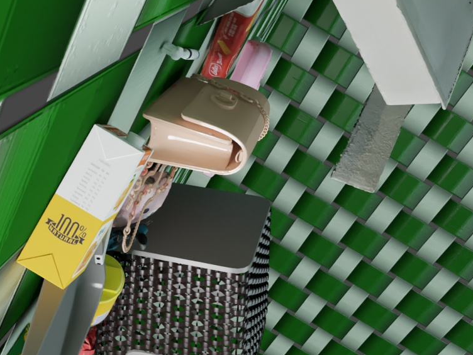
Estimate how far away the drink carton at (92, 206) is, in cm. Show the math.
Opposite edges: (129, 132), (45, 280)
Physical size parallel to the image plane ≈ 13.0 cm
Size in pixels = √((129 - 45)² + (280 - 132)²) = 170 px
Focal length ≈ 580 px
Distance = focal length × physical size / size in pixels = 580 × 13.0 / 170 = 44.4 cm
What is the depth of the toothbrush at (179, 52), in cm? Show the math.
Opposite edges: (160, 47), (197, 58)
Physical size parallel to the image plane ≈ 3.8 cm
Size in pixels = √((197 - 160)² + (58 - 47)²) = 39 px
Distance = focal length × physical size / size in pixels = 580 × 3.8 / 39 = 56.5 cm
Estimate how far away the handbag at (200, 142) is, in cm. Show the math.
Opposite edges: (261, 93), (124, 251)
Physical size parallel to the image plane ≈ 23.9 cm
Size in pixels = √((261 - 124)² + (251 - 93)²) = 209 px
Distance = focal length × physical size / size in pixels = 580 × 23.9 / 209 = 66.3 cm
